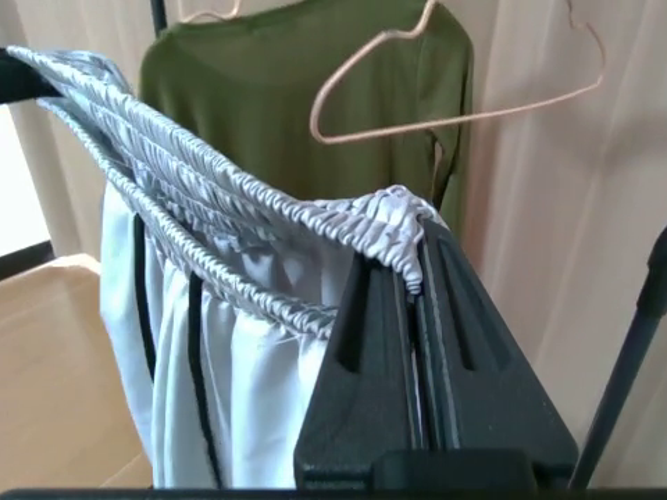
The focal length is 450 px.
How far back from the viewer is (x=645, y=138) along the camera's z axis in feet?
1.774

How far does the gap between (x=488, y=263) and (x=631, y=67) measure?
0.344 m

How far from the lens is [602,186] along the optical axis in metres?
0.593

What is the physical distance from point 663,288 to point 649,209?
25.5 centimetres

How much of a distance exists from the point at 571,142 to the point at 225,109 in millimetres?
449

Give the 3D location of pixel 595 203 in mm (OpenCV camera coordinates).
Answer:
(371, -66, 609)

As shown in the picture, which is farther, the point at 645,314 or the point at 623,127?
the point at 623,127

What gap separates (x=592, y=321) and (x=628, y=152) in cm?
28.0

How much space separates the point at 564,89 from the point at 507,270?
292 mm

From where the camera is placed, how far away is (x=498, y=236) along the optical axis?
704 millimetres

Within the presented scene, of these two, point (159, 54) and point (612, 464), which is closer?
point (159, 54)

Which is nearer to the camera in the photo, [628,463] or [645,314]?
[645,314]

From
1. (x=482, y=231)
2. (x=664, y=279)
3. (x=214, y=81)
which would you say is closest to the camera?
(x=664, y=279)

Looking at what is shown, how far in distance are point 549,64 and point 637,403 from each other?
0.571 meters

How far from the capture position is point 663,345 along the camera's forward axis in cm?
64.7

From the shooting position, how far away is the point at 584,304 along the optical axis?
0.687m

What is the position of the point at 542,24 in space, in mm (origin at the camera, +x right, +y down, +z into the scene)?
(260, -281, 539)

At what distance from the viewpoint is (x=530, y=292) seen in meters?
0.723

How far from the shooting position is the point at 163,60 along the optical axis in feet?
1.609

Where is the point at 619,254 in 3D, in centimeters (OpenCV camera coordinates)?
(41.7, 0.7, 62.5)

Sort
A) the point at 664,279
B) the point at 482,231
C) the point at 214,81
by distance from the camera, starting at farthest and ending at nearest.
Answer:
the point at 482,231 → the point at 214,81 → the point at 664,279

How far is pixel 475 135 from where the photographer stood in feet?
2.139

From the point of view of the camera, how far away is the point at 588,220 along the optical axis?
0.624 metres
